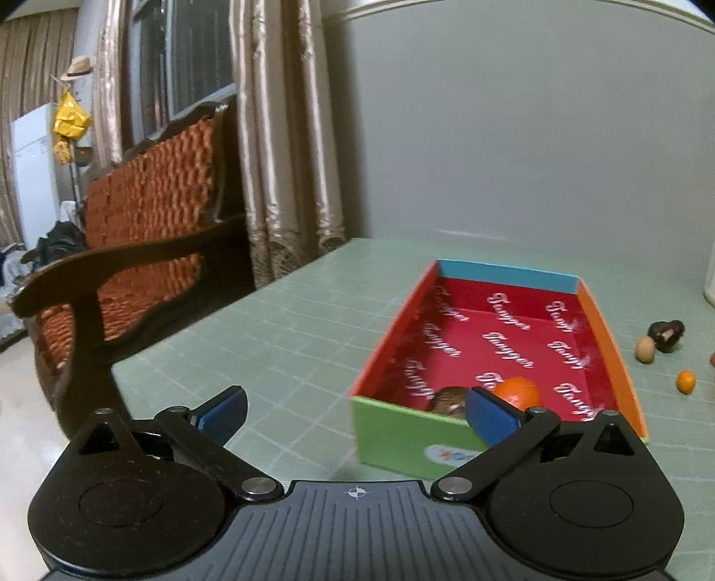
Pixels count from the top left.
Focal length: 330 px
[request] Taking point (625, 385) as the reference, how far behind it is point (337, 117) in depth?
1: 0.521 m
2: 0.878 m
[reply] 1: 0.521 m
[request] Is it the case that point (331, 149) lies farther from the camera than point (445, 330)?
1: Yes
2: No
[reply] 1: Yes
[request] Estimate the camera's range to point (515, 89).
1: 0.457 m
2: 0.314 m
[reply] 1: 0.457 m
[request] What depth does the camera see point (408, 243) at?
1: 0.651 m
2: 0.448 m
[reply] 1: 0.651 m
[request] Where along the depth axis is point (384, 24), counting from the camera?
1: 0.517 m
2: 0.288 m
[reply] 1: 0.517 m
[request] Not the pixel distance, the real one: how far is point (337, 117) from point (515, 89)?
1: 0.768 m
2: 0.399 m
3: 1.480 m
4: 2.851 m
[reply] 2: 0.399 m
[request] Now find how far point (625, 385) is from point (445, 330).
1: 0.198 m
2: 0.091 m
[reply] 1: 0.198 m
